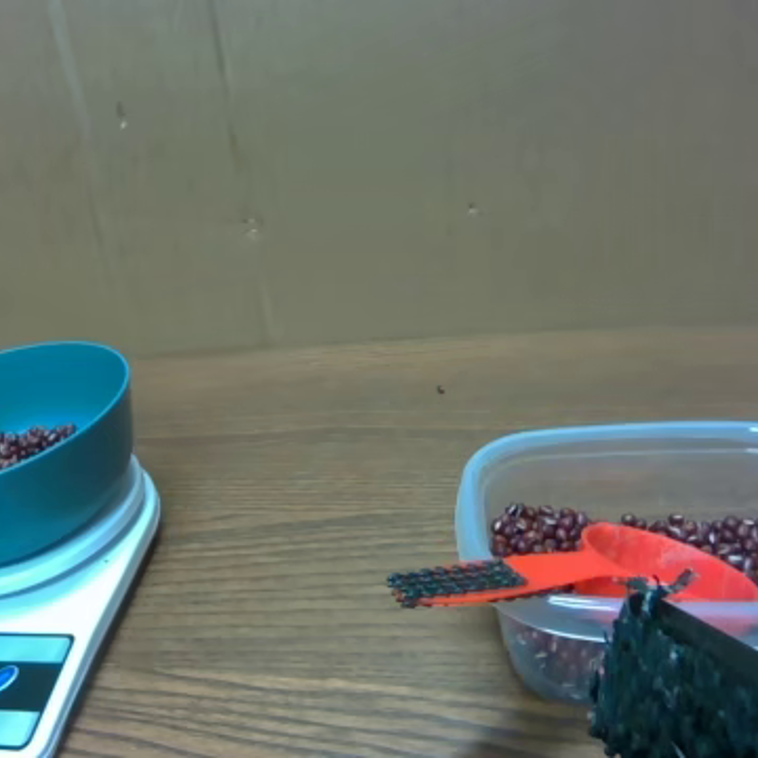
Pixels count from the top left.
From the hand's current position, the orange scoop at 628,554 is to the right.
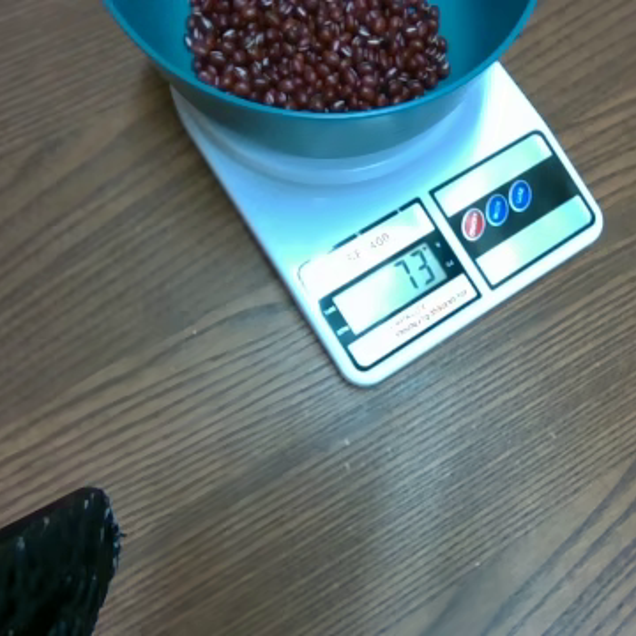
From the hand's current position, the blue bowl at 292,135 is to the left.
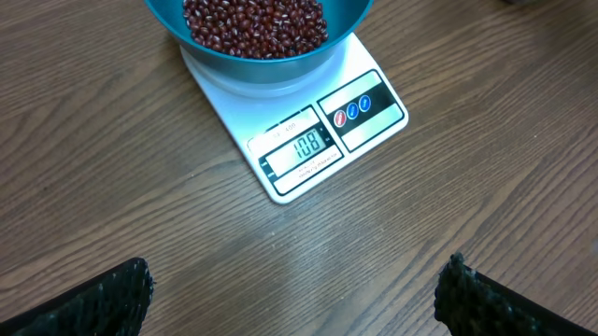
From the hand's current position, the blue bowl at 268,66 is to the left.
